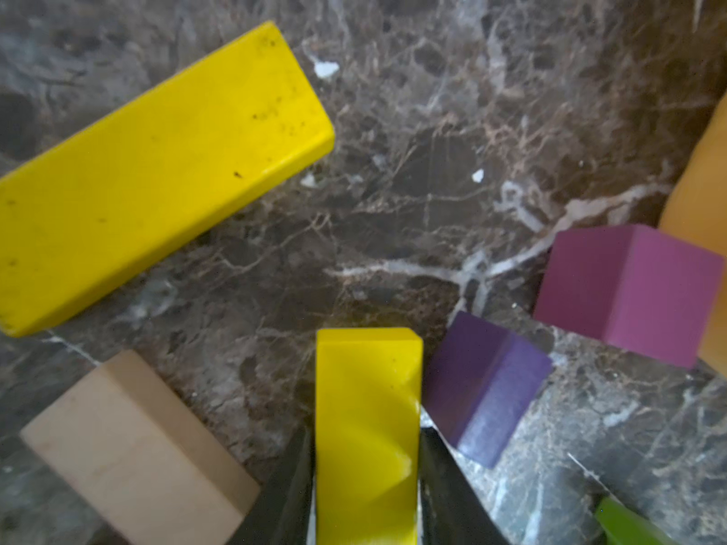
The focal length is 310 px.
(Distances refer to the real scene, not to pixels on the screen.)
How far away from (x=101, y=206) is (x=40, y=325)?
0.033 meters

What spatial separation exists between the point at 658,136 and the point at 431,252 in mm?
93

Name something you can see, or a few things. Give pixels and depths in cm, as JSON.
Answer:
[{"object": "natural wood block", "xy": [135, 452], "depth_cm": 7.8}, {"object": "magenta cube", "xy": [626, 293], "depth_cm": 7.8}, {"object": "long yellow bar", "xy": [135, 180], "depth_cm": 7.2}, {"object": "short yellow building block", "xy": [366, 396], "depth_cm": 8.5}]

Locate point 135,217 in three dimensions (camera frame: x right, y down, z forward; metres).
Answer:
(-0.054, -0.012, 0.073)

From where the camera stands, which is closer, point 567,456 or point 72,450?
point 72,450

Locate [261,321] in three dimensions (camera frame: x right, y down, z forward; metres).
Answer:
(-0.031, 0.014, 0.094)

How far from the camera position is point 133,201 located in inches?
2.86

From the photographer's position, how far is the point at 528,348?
0.075m

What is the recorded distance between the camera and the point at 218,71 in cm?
7.3

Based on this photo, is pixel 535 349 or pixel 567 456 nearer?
pixel 535 349

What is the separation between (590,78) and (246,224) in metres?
0.123

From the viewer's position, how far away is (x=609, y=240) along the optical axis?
8.4cm

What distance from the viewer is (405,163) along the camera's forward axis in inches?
3.80

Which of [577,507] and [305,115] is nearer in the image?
[305,115]

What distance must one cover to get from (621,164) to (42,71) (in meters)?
0.179

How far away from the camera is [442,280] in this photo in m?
0.101

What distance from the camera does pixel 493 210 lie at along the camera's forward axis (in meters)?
0.102

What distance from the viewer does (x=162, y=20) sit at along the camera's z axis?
8.4 cm
